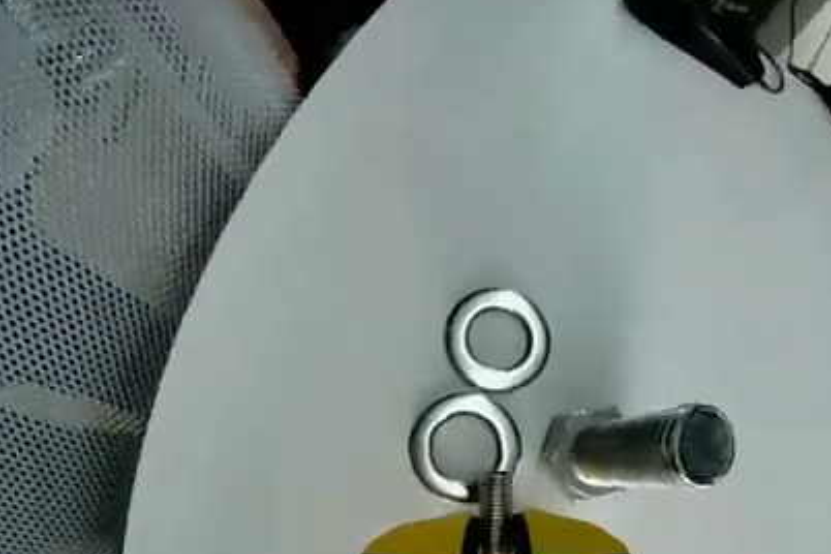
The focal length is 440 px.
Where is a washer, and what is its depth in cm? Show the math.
Position in the image: (509, 300)
Opposite edges: (447, 341), (548, 341)
Size in the image = 548 − 447 = 101 px
Actual size ≈ 3.6 cm
Depth = focal length × actual size ÷ size in the image = 440 × 3.6 ÷ 101 = 15.7 cm
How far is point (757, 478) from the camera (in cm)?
15.1
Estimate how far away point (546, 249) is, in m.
0.17
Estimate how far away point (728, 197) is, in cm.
19.4
